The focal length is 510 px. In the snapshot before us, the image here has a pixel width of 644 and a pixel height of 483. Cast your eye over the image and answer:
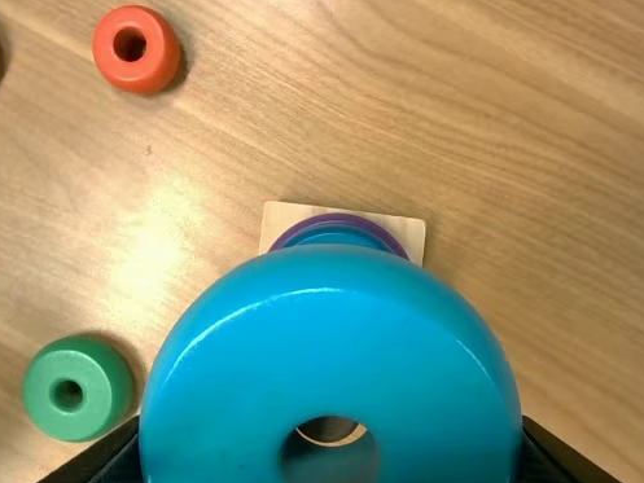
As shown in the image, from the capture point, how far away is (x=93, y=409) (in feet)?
0.878

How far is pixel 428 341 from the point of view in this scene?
7.1 centimetres

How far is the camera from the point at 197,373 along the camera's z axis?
73mm

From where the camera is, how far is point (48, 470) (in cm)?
29.2

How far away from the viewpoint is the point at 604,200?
0.268m

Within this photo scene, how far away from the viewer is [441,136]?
27.1cm

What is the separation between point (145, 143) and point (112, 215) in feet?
0.147

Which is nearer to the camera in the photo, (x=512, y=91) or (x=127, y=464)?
(x=127, y=464)

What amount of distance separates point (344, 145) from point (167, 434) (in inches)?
8.55

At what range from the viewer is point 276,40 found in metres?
0.273

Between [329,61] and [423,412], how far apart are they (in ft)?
0.764

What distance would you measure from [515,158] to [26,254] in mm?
277

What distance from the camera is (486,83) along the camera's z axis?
0.880 ft

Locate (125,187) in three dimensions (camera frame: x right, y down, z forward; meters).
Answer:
(-0.109, -0.030, 0.281)

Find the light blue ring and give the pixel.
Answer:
(327, 373)

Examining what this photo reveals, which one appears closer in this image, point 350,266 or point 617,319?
point 350,266

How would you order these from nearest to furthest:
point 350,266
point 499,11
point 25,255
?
point 350,266, point 499,11, point 25,255

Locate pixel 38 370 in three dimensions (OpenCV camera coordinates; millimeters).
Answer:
(-153, 70, 269)
